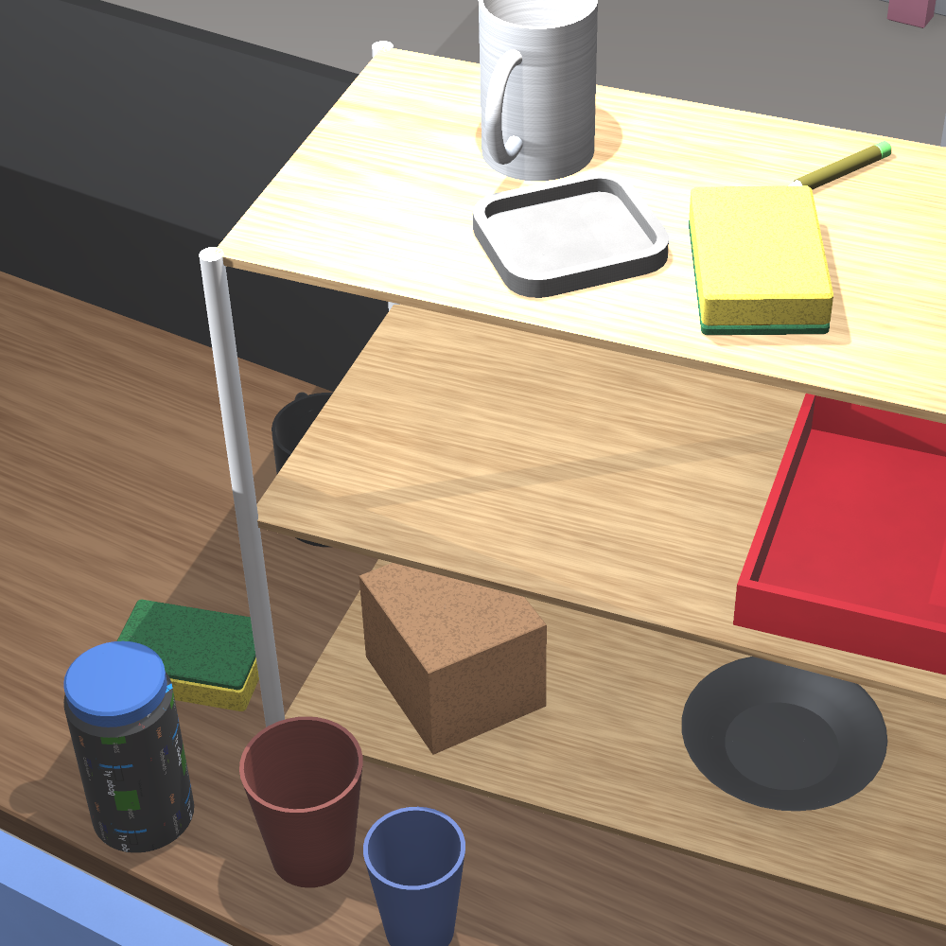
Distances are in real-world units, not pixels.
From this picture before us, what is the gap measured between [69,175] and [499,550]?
1064mm

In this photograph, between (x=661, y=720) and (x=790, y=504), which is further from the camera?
(x=661, y=720)

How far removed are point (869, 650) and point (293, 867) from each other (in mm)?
422

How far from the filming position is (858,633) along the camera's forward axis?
1189 mm

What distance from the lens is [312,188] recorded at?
1.210 meters

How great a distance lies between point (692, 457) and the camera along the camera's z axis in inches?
52.77

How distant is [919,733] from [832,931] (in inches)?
7.40

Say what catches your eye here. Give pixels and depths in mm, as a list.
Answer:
- tray [569, 235]: 1162 mm
- sponge [759, 261]: 1096 mm

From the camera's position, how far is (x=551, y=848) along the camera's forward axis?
1371mm

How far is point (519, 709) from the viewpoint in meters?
1.445

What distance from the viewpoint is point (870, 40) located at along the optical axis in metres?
3.736

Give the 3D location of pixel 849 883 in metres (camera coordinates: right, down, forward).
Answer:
(0.258, 0.281, 1.335)

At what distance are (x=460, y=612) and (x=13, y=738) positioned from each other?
351mm

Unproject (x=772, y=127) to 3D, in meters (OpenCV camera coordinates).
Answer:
(0.192, -0.222, 1.251)

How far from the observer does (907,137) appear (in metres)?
3.479

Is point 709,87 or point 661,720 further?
point 709,87

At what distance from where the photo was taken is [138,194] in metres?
2.115

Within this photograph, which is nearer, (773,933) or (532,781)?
(773,933)
